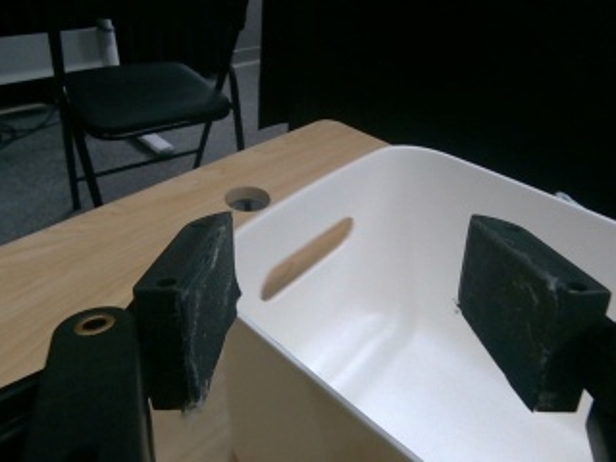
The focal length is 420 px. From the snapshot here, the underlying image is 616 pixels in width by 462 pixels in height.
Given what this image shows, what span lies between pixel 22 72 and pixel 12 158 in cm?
32.3

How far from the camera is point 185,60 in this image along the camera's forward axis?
2153mm

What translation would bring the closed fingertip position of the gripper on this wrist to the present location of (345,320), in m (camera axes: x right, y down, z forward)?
(0.017, 0.058, 0.192)

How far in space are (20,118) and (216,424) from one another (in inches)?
79.46

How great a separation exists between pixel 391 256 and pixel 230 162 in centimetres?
28.4

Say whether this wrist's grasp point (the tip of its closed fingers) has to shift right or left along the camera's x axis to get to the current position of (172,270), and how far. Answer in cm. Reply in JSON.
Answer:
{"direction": "left", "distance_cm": 3.4}

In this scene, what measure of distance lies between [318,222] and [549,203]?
0.135m

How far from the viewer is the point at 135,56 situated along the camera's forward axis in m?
1.991

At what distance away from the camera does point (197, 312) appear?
0.240ft

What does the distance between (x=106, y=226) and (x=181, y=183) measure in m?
0.099

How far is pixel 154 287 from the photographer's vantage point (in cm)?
6.7

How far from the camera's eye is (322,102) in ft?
3.968

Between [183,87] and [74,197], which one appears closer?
[183,87]

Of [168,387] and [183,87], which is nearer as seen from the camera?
[168,387]

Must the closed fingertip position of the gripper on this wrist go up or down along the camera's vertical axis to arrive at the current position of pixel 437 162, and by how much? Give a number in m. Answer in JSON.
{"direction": "up", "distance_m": 0.052}

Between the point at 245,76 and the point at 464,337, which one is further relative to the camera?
the point at 245,76

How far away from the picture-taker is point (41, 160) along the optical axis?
1.564 metres

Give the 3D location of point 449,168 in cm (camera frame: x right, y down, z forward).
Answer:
(9.1, -4.0, 26.9)

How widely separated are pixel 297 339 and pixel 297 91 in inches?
45.41

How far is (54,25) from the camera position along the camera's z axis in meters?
0.849

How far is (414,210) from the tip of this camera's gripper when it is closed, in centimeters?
18.8

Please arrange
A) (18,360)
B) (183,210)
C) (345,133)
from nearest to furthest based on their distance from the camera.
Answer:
1. (18,360)
2. (183,210)
3. (345,133)

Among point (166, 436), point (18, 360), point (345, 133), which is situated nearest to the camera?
point (166, 436)

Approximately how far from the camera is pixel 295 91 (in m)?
1.318

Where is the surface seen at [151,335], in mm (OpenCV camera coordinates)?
(-26, 17, 69)

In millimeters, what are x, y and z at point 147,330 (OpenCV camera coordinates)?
(-26, 16, 69)

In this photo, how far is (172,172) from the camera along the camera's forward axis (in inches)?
60.56
